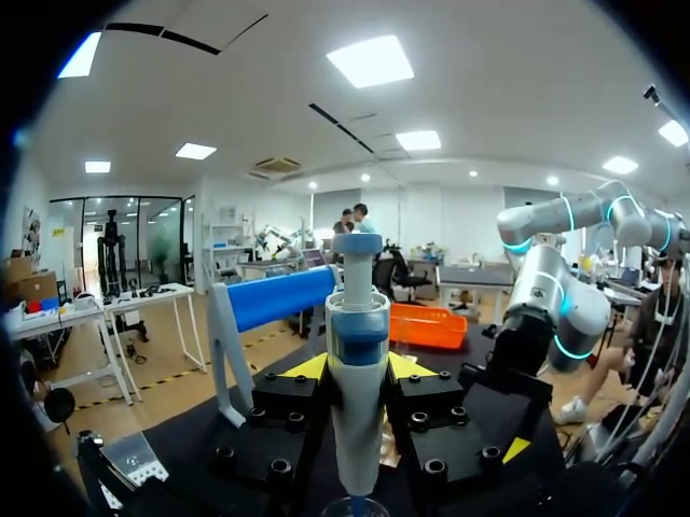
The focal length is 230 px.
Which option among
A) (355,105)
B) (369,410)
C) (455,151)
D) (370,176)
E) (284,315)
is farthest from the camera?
(370,176)

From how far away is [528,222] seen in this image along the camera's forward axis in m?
0.52

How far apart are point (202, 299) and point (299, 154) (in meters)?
3.26

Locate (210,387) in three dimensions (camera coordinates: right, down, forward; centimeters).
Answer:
(-113.3, 91.4, 134.4)

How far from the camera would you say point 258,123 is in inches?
90.33

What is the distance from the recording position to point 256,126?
236.6 cm

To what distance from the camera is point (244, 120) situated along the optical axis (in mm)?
2141

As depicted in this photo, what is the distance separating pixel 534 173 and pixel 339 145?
372.9 centimetres

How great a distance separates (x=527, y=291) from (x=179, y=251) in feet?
20.96

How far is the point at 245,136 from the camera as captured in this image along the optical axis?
2592 mm

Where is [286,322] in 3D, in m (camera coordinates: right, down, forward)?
(-0.938, 0.707, 2.912)

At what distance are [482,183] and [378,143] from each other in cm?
284.7

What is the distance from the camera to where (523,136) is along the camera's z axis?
212.7cm

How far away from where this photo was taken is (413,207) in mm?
5237

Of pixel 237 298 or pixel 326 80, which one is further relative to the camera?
pixel 326 80

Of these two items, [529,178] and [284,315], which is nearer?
[284,315]

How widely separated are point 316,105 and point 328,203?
4123 millimetres

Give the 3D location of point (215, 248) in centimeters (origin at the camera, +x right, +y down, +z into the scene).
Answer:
(-277.0, -42.3, 387.1)

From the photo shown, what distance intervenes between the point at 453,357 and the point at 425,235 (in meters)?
4.91

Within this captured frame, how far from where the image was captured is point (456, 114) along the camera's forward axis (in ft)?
6.84

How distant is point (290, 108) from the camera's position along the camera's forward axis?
2069 millimetres

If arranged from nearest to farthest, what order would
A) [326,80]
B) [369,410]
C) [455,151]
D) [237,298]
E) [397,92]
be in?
[369,410]
[237,298]
[326,80]
[397,92]
[455,151]

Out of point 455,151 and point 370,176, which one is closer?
point 455,151
